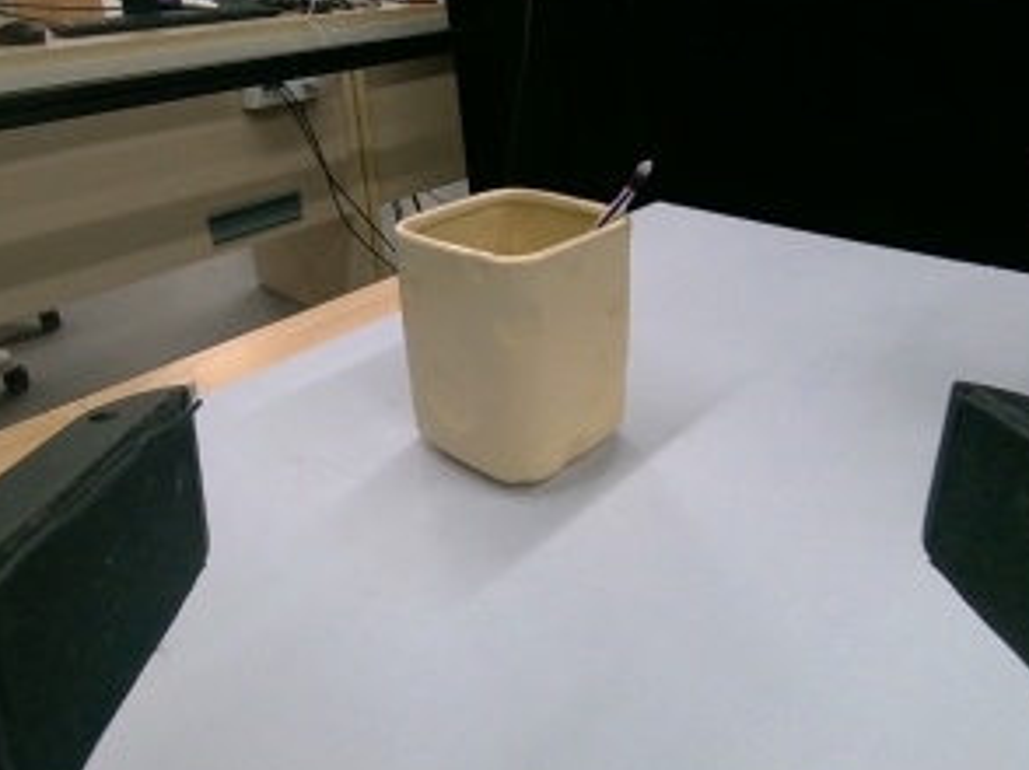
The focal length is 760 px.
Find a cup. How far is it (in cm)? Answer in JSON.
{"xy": [512, 281], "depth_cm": 28.2}
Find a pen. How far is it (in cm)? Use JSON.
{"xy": [621, 208], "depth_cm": 31.9}
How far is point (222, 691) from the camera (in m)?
0.250
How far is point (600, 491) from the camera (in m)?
0.331
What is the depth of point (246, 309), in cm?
212.6
